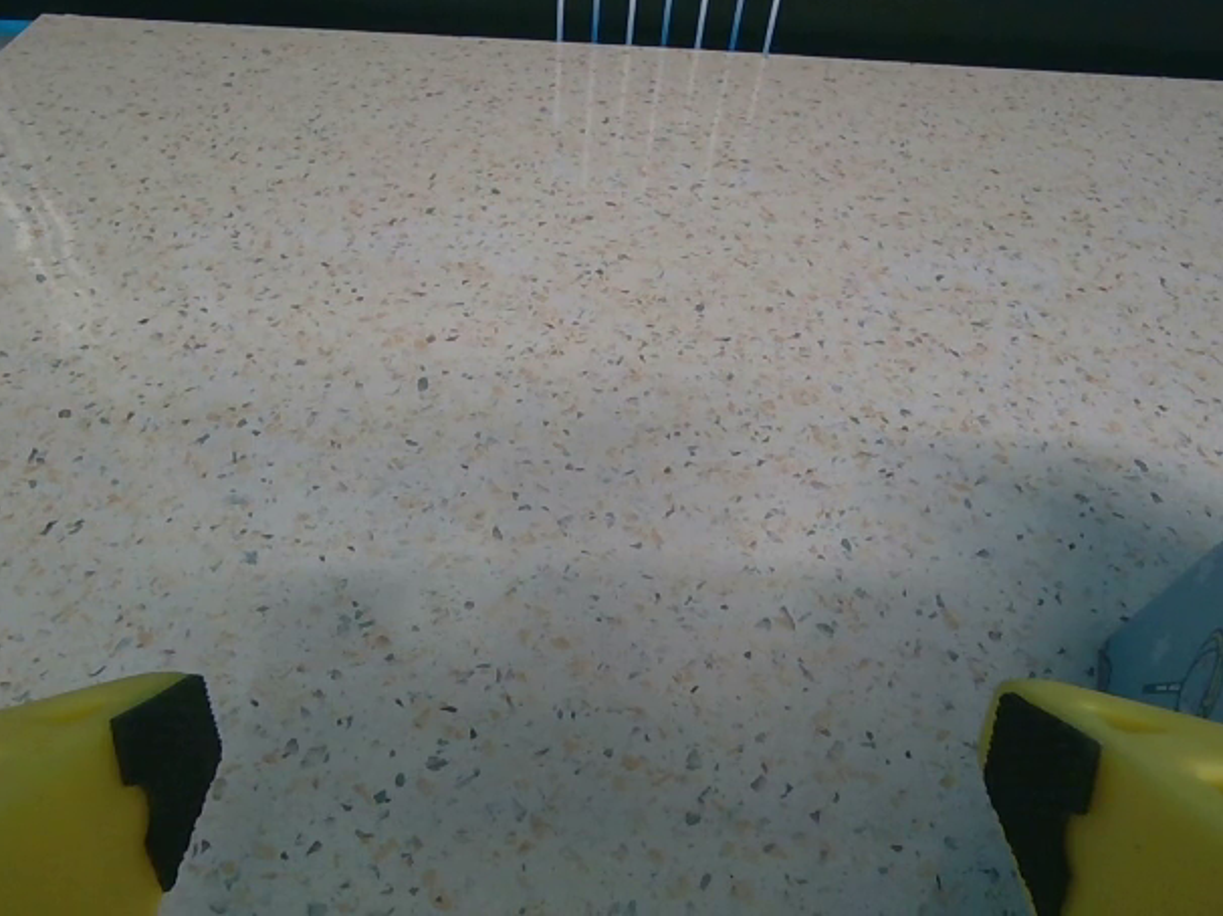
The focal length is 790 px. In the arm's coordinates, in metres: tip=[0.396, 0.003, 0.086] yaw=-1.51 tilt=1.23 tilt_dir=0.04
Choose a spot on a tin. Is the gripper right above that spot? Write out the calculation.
Tin: at (1179, 646)
Going straight down, the gripper lands at: (563, 883)
Error right in the picture: about 0.125 m
Error up in the picture: about 0.041 m
Picture right, in the arm's axes = (cos(yaw), sin(yaw)) = (cos(-1.51), sin(-1.51)) = (0.061, -0.998)
Picture up, in the arm's axes = (-sin(yaw), cos(yaw)) = (0.998, 0.061)
Move = error right * picture right + error up * picture up = 0.125 * (0.061, -0.998) + 0.041 * (0.998, 0.061) = (0.049, -0.122) m
Target = tip + move = (0.396, 0.003) + (0.049, -0.122) = (0.445, -0.119) m
Distance to move = sqrt(0.049^2 + (-0.122)^2) = 0.131 m
Lined up (within 0.02 m)? 0.131 >= 0.02, so no
